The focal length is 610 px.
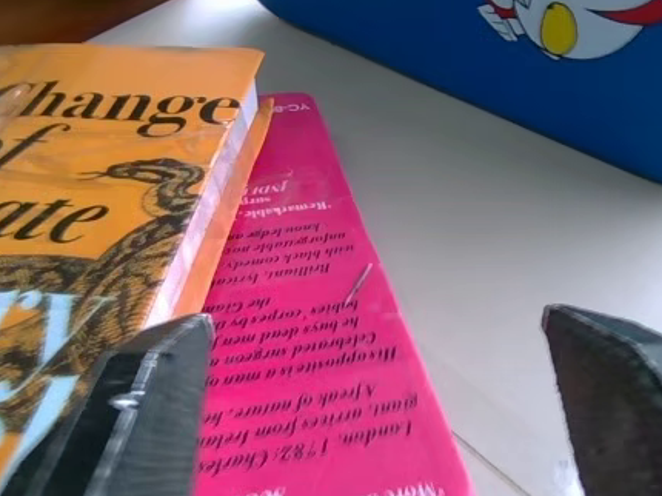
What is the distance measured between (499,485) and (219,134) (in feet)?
0.501

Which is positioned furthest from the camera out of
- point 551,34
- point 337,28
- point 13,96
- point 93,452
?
point 337,28

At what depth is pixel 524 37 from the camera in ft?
0.987

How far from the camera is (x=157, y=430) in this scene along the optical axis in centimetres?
7.4

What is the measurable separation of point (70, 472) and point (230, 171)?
0.572 ft

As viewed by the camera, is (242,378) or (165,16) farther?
(165,16)

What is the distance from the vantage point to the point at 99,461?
0.206 ft

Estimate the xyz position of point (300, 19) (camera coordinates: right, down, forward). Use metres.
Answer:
(-0.020, -0.149, 0.399)

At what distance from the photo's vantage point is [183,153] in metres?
0.214

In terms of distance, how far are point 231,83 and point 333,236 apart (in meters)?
0.076

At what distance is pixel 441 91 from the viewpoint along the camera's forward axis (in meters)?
0.359

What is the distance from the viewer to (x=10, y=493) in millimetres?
62

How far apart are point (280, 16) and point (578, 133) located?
21.5 cm

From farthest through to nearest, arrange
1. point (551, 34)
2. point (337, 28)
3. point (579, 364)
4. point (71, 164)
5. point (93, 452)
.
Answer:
point (337, 28), point (551, 34), point (71, 164), point (579, 364), point (93, 452)

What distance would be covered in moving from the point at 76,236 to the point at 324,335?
0.083 m

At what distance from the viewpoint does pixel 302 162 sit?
10.15 inches

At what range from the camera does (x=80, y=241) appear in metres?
0.183

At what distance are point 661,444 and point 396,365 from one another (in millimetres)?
123

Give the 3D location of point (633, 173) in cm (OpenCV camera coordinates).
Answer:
(15.1, -3.7, 30.4)

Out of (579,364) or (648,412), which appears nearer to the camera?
(648,412)

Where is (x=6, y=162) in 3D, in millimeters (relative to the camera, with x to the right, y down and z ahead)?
(-115, -30, 213)

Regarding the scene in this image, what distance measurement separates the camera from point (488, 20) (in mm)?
309

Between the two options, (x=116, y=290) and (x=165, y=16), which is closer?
(x=116, y=290)
